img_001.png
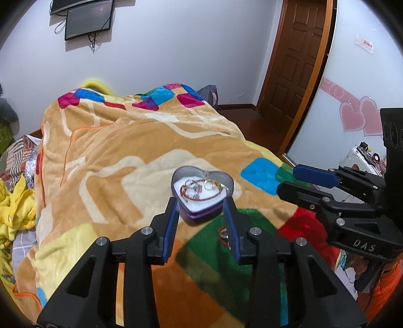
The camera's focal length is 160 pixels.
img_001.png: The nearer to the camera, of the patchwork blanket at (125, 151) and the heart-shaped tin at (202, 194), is the heart-shaped tin.
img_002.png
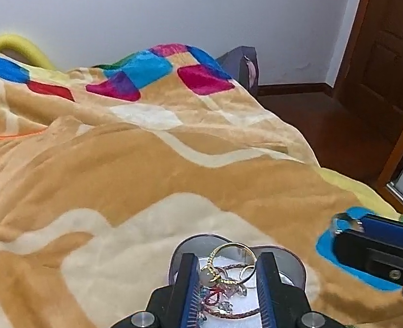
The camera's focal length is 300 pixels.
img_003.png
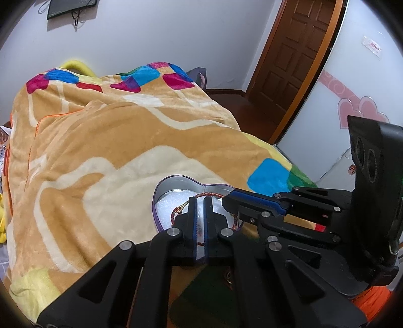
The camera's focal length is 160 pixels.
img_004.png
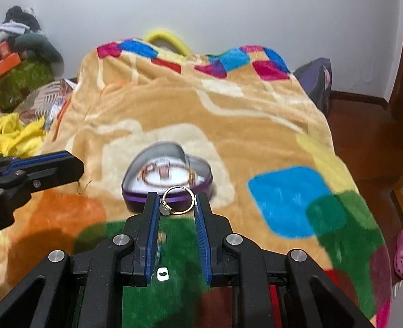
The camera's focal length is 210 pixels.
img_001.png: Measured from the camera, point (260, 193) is 10.4 inches away.
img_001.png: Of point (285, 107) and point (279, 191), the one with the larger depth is point (285, 107).
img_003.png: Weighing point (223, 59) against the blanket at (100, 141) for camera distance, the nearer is the blanket at (100, 141).
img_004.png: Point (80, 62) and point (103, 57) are 45.6 inches apart.
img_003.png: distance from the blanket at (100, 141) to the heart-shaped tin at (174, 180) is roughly 4.9 inches
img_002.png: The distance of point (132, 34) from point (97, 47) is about 6.9 inches.
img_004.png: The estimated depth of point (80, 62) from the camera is 54.8 inches.
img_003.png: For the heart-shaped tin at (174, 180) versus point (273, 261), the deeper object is the heart-shaped tin at (174, 180).
